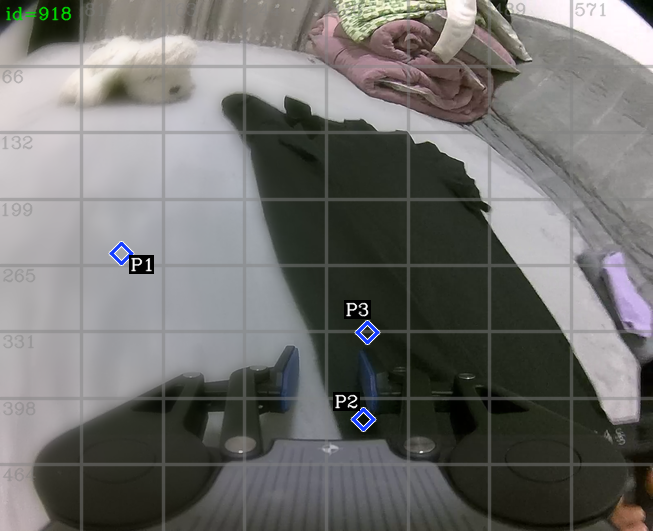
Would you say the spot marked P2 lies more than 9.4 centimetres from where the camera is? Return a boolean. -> true
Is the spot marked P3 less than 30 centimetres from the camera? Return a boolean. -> true
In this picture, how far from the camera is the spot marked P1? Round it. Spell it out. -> nineteen centimetres
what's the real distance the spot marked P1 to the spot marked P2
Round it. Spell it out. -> twenty centimetres
